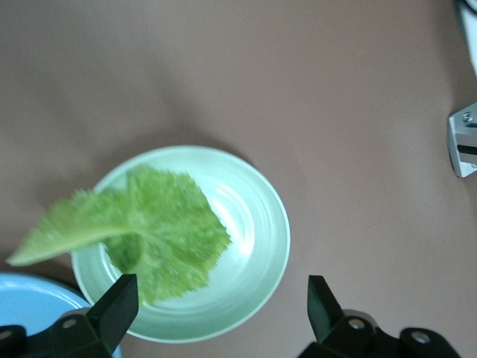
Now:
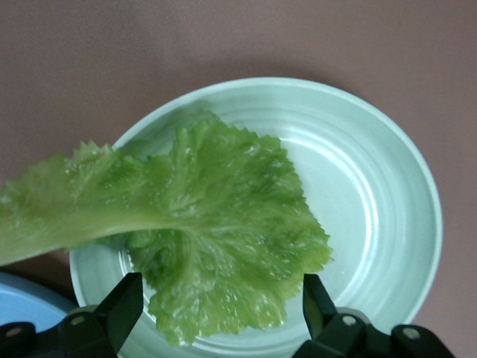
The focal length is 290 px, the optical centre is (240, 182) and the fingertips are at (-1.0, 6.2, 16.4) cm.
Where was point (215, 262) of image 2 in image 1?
[159, 250]
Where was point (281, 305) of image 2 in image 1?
[205, 273]
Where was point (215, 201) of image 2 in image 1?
[156, 215]
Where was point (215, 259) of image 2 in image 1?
[159, 248]
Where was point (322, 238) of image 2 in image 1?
[223, 229]
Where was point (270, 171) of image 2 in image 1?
[187, 194]
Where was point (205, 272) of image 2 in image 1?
[154, 257]
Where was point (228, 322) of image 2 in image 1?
[174, 289]
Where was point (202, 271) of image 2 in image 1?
[152, 256]
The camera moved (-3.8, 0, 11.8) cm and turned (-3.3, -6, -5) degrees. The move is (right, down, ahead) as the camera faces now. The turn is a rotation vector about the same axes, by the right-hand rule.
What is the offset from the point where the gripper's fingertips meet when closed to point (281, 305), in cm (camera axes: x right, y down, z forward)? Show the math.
Same point in image 1: (205, 273)
Lens distortion: small
Without the rotation = (205, 273) rotated by (3.3, 6, 5) degrees = (229, 252)
Shift in y = 252 - 305 = -53 px
Pixels from centre = 252 - 182 = 70 px
Depth = (focal length × move down - pixels from centre × move ahead) / shift = (290 × 0 - 70 × 11.8) / (-53) = (0 - 826) / (-53) = -826 / (-53) = 15.6 cm
Right of the camera = (x - centre x) × depth / focal length = (281 - 240) × 15.6 / 290 = 2.2 cm
Down from the camera = (y - centre y) × depth / focal length = (305 - 182) × 15.6 / 290 = 6.6 cm
From the fingertips = (right, down, depth) - fingertips = (2.2, 6.6, 15.6) - (-1.0, 6.2, 16.4) = (3.2, 0.4, -0.8) cm
Between the fingers? maybe
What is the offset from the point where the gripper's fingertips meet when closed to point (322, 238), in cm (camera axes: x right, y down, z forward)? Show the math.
Same point in image 1: (223, 229)
Lens distortion: small
Without the rotation = (223, 229) rotated by (3.3, 6, 5) degrees = (250, 212)
Shift in x = 250 - 322 = -72 px
Pixels from centre = 250 - 240 = 10 px
Depth = (focal length × move right - pixels from centre × move ahead) / shift = (290 × (-3.8) - 10 × 11.8) / (-72) = (-1102 - 118) / (-72) = -1220 / (-72) = 16.9 cm
Right of the camera = (x - centre x) × depth / focal length = (322 - 240) × 16.9 / 290 = 4.8 cm
Down from the camera = (y - centre y) × depth / focal length = (238 - 182) × 16.9 / 290 = 3.3 cm
From the fingertips = (right, down, depth) - fingertips = (4.8, 3.3, 16.9) - (-1.0, 6.2, 16.4) = (5.8, -2.9, 0.5) cm
Between the fingers? no
